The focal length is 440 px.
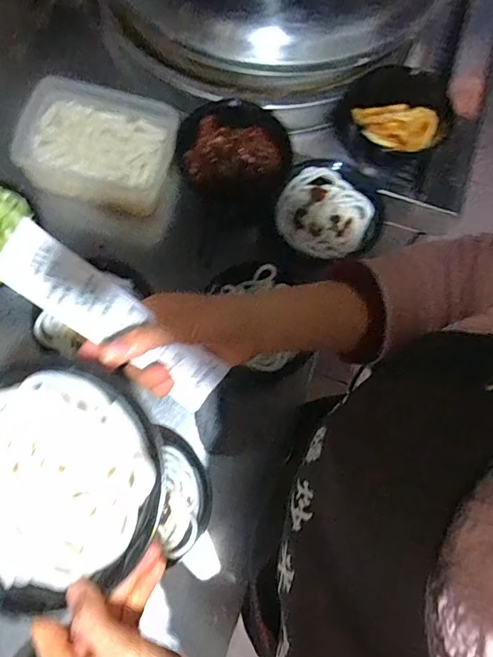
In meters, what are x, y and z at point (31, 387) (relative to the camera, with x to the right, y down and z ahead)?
(-0.160, 0.044, 0.308)

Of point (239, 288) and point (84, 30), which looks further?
point (84, 30)

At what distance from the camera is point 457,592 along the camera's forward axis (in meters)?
0.170

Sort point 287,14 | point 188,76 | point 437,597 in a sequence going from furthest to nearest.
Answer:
point 188,76, point 287,14, point 437,597

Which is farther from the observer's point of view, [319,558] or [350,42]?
[350,42]

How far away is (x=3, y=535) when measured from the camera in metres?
0.285

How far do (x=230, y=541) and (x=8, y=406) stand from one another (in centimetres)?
41.4

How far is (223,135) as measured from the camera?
2.195ft

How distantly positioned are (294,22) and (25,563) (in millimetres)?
784

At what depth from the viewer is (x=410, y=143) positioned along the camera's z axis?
857 millimetres

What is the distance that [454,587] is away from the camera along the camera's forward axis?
0.172 metres

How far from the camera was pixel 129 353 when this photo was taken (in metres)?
0.310

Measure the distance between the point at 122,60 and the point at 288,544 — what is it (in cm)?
90.1

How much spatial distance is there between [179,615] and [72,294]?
1.477 feet

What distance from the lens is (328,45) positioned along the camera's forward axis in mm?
728

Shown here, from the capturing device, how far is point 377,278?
398mm

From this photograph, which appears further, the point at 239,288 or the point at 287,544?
the point at 239,288

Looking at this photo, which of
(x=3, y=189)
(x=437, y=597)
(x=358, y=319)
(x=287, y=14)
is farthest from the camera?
(x=287, y=14)

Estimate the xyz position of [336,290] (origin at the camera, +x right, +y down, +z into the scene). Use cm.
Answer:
(7.2, -3.0, 39.1)

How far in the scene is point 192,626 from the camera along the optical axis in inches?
21.74

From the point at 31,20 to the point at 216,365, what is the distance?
0.817 metres

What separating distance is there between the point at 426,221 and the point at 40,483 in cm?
78.3

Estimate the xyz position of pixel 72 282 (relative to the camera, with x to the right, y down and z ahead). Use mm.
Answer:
(-147, -37, 357)
